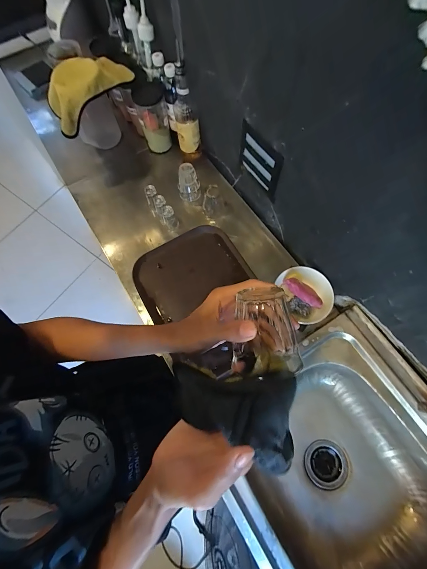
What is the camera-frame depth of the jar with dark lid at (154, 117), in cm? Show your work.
Opposite edges: (145, 82), (159, 153)
True span across the view ≈ 24.1 cm
Span in the image = √((159 - 145)² + (153 - 82)²) = 72 px
Focal length ≈ 260 px
Depth = focal length · true span / span in the image = 260 · 24.1 / 72 = 87.0 cm
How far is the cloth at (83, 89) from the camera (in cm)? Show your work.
Opposite edges: (63, 135), (130, 69)
True span across the view ≈ 28.2 cm
Span in the image = √((130 - 63)² + (135 - 69)²) = 94 px
Depth = focal length · true span / span in the image = 260 · 28.2 / 94 = 78.0 cm
